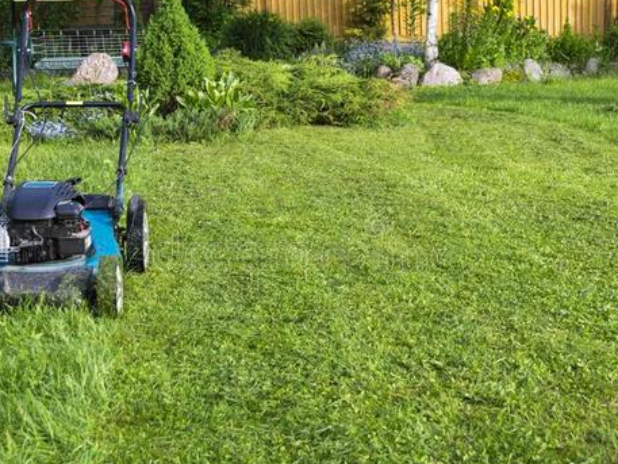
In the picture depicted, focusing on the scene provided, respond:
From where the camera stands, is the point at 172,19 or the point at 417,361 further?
the point at 172,19

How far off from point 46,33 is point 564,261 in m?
13.9

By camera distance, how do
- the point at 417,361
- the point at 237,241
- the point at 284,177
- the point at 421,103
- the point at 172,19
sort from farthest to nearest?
the point at 421,103 > the point at 172,19 > the point at 284,177 > the point at 237,241 > the point at 417,361

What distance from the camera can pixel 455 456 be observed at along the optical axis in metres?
2.78

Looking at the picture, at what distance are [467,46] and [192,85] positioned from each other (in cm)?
790

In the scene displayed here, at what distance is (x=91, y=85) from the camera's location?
1129cm

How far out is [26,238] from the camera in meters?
3.87

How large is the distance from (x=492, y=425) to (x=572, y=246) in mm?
2344

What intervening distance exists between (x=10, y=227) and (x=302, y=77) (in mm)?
7367

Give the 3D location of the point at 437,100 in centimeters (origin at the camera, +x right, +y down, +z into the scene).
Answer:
(194, -198, 1255)

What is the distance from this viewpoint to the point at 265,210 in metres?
6.08

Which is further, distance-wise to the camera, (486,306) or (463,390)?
(486,306)

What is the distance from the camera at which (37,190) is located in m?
3.96

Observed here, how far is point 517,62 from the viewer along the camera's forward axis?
1606 centimetres

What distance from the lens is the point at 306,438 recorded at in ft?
9.54

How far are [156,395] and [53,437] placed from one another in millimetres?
485

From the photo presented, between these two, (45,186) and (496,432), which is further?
(45,186)

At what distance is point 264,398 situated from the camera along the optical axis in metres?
3.21

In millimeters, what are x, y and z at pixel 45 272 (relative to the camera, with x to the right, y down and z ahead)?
(-1198, 184, 3782)

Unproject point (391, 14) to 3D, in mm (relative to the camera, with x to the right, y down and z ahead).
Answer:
(1828, -4824, 18404)

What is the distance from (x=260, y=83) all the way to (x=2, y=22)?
28.4 feet

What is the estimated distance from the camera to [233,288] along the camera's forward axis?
442 centimetres

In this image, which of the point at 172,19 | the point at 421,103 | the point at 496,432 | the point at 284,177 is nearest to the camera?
the point at 496,432
